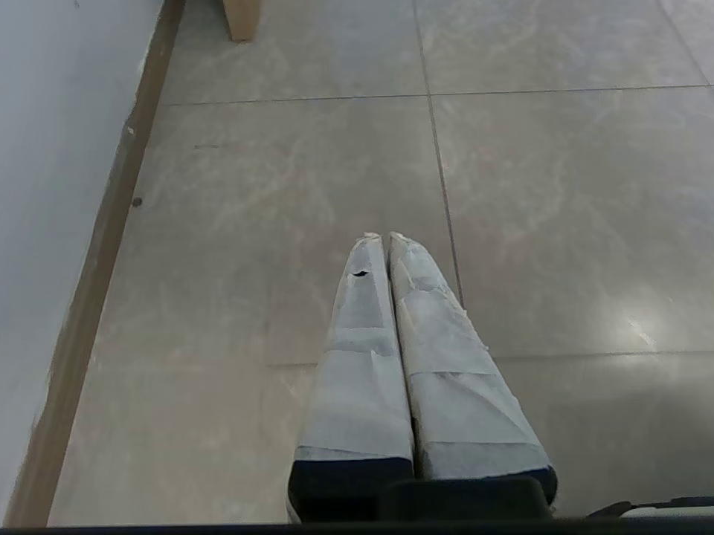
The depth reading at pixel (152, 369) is 733 millimeters.
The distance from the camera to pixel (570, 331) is 776 millimeters.
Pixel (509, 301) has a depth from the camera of 807 millimeters.
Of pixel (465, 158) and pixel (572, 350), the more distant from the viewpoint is pixel (465, 158).
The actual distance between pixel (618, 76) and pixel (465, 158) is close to 442 millimeters.
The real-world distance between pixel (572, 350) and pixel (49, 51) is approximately 903 millimeters.
